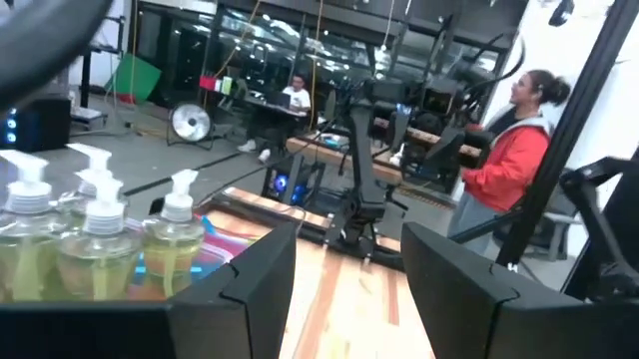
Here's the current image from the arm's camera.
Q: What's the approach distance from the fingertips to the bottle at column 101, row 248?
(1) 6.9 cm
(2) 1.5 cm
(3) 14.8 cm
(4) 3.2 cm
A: (3) 14.8 cm
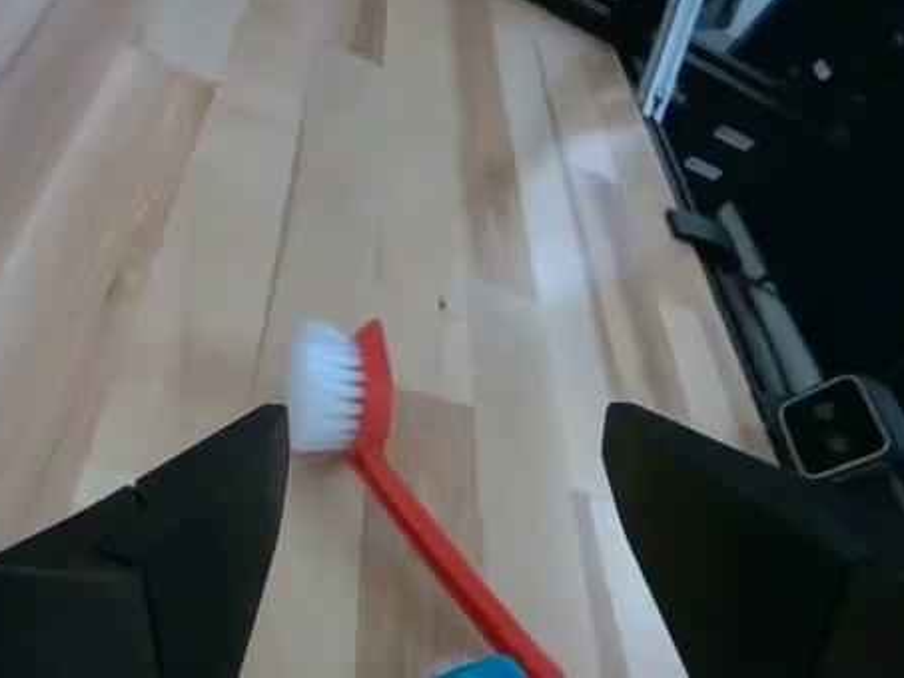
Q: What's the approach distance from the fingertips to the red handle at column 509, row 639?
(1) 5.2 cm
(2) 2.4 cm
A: (1) 5.2 cm
